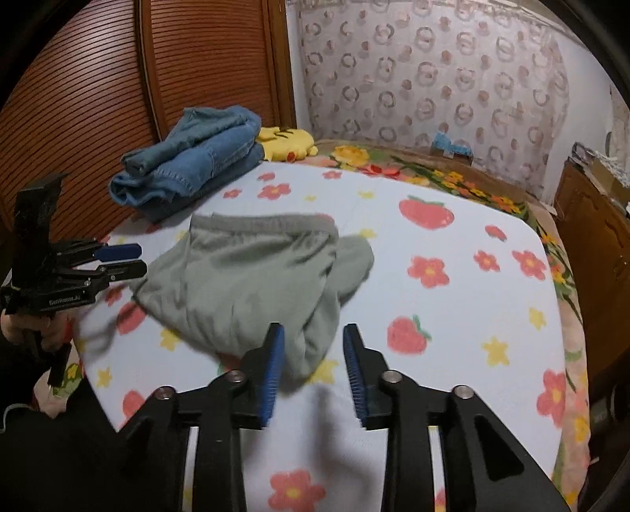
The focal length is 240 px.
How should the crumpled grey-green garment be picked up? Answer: Gently pinch its waistband.
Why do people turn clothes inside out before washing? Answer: It helps protect the outer colour and surface from fading and wear.
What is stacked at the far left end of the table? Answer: It is a pile of folded blue denim clothing.
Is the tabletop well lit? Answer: Yes, the tabletop is bright enough to see its printed pattern clearly.
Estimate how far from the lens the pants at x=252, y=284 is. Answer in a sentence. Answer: From the viewpoint of this photo, the pants at x=252, y=284 is 19.4cm away.
